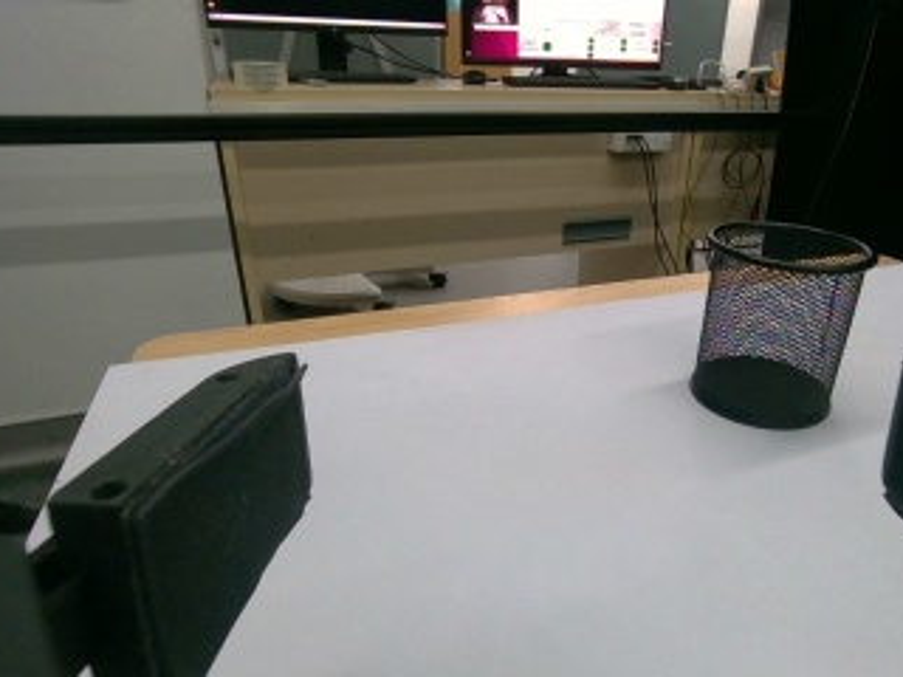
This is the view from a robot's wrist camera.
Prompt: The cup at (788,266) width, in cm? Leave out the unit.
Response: 7.5

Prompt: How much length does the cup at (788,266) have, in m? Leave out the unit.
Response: 0.125

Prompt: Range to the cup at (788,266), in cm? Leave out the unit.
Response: 30.4

